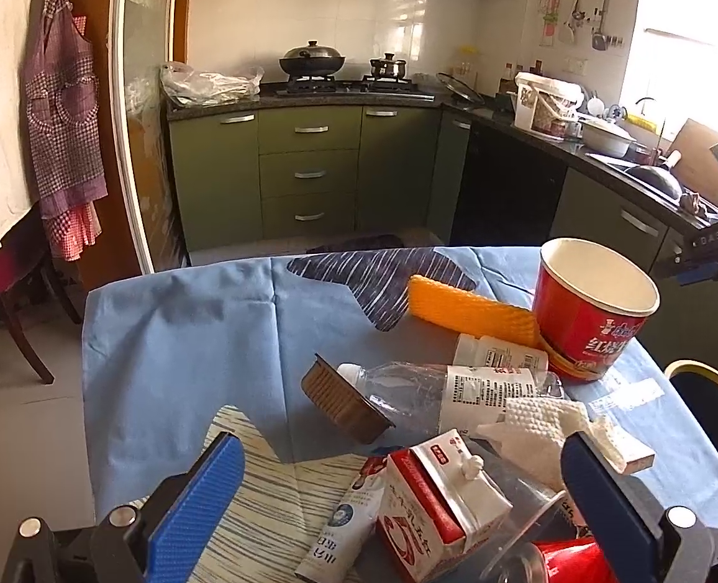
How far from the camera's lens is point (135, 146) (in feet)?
3.537

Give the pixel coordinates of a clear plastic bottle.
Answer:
[443, 393]

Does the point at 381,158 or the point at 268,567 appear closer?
the point at 268,567

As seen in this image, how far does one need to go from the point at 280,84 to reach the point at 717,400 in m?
2.235

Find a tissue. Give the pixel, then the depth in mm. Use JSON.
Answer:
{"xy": [548, 427], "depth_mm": 213}

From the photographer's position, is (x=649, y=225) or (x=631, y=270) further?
(x=649, y=225)

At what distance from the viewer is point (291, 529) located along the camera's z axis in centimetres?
22.4

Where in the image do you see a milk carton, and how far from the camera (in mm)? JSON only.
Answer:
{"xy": [443, 514], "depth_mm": 134}

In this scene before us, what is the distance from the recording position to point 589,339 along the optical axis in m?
0.304

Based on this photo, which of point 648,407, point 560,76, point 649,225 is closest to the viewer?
point 648,407

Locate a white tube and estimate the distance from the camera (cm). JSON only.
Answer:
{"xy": [343, 526], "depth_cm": 20.5}

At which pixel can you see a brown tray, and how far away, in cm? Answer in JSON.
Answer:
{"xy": [343, 399], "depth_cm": 25.3}

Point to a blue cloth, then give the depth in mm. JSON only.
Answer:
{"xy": [176, 346], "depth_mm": 369}

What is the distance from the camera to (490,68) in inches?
76.09

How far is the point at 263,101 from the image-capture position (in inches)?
59.35

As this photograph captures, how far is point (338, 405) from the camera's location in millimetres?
253

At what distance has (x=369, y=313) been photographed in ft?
1.383

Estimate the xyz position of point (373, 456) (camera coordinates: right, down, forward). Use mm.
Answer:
(9, 122, 265)

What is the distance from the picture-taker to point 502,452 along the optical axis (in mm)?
215

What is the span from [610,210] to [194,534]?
1126 mm

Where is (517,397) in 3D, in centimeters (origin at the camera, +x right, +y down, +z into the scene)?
(11.3, 7.5, 24.9)

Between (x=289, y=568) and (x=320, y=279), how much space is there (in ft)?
1.030

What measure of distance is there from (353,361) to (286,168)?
5.045ft
